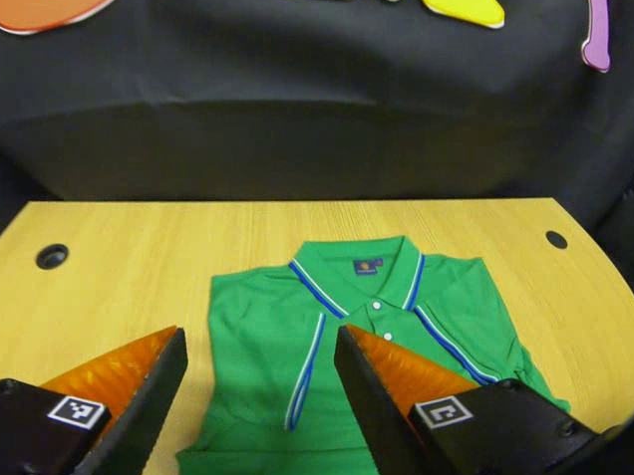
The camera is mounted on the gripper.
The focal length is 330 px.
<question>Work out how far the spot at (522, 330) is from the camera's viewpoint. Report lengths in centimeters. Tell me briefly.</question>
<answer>Its depth is about 30.9cm.</answer>
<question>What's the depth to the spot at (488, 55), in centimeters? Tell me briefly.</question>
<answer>35.2cm.</answer>
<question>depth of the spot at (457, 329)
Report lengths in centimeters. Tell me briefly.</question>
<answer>Maybe 31.0cm.</answer>
